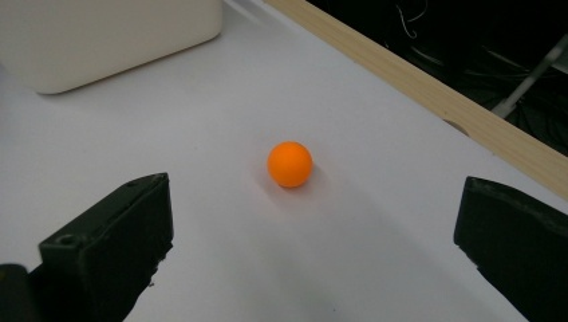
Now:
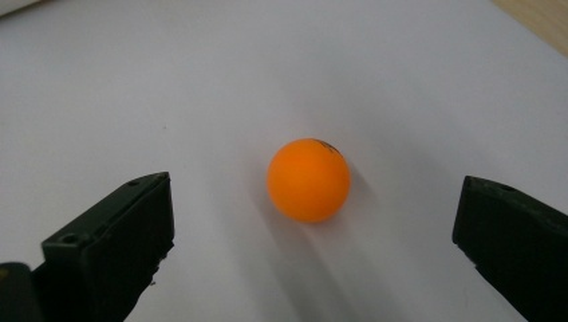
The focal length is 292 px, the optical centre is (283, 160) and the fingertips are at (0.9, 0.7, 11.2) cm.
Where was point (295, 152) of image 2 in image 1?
[283, 148]
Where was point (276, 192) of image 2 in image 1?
[273, 170]
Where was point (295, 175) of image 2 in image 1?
[285, 158]
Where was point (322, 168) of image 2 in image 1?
[298, 155]
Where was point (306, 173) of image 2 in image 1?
[291, 156]
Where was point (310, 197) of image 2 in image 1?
[293, 169]
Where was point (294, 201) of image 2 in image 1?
[284, 172]
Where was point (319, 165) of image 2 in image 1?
[297, 154]
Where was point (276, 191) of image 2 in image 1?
[273, 170]
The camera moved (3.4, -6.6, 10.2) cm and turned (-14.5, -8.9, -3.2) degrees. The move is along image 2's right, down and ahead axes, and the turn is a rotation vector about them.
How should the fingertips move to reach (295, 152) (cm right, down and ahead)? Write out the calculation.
Match in image 1: (283, 148)
Lens distortion: small
Without the rotation = (283, 148) rotated by (14.5, 8.9, 3.2) degrees = (333, 72)
Disparity in y = 72 - 152 = -80 px
Pixels from centre = 72 - 160 = -88 px
Depth = (focal length * move down - pixels from centre * move ahead) / disparity = (292 * (-6.6) - (-88) * 10.2) / (-80) = (-1927.2 - (-897.6)) / (-80) = -1029.6 / (-80) = 12.9 cm
Right of the camera = (x - centre x) * depth / focal length = (295 - 283) * 12.9 / 292 = 0.5 cm
Down from the camera = (y - centre y) * depth / focal length = (152 - 160) * 12.9 / 292 = -0.4 cm
From the fingertips = (right, down, depth) - fingertips = (0.5, -0.4, 12.9) - (0.9, 0.7, 11.2) = (-0.4, -1.1, 1.7) cm
Between the fingers? no
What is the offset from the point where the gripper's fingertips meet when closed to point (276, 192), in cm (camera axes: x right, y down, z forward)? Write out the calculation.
Match in image 1: (273, 170)
Lens distortion: small
Without the rotation = (273, 170) rotated by (14.5, 8.9, 3.2) degrees = (321, 95)
Disparity in y = 95 - 192 = -97 px
Pixels from centre = 95 - 160 = -65 px
Depth = (focal length * move down - pixels from centre * move ahead) / disparity = (292 * (-6.6) - (-65) * 10.2) / (-97) = (-1927.2 - (-663)) / (-97) = -1264.2 / (-97) = 13.0 cm
Right of the camera = (x - centre x) * depth / focal length = (276 - 283) * 13.0 / 292 = -0.3 cm
Down from the camera = (y - centre y) * depth / focal length = (192 - 160) * 13.0 / 292 = 1.4 cm
From the fingertips = (right, down, depth) - fingertips = (-0.3, 1.4, 13.0) - (0.9, 0.7, 11.2) = (-1.2, 0.7, 1.8) cm
Between the fingers? no
